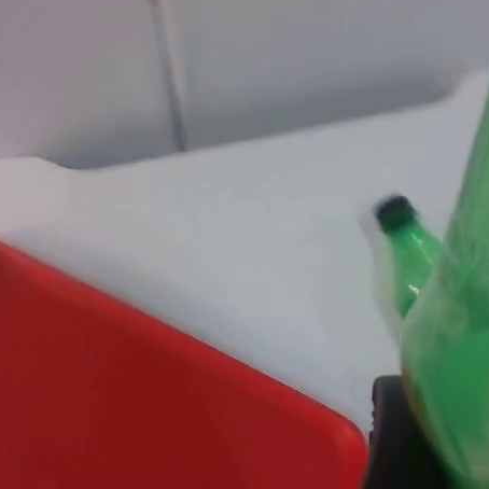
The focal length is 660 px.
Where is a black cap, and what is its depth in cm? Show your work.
Position in the image: (393, 211)
Edge pixels: (378, 221), (410, 205)
Apparent size = √((410 − 378)² + (221 − 205)²) = 36 px
Real size ≈ 2.6 cm
Distance from the camera = focal length × real size ÷ apparent size = 660 × 2.6 ÷ 36 = 47.7 cm
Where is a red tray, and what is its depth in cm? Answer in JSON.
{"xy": [73, 391], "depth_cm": 44.8}
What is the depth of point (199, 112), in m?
0.591
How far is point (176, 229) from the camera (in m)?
0.520
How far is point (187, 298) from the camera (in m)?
0.489
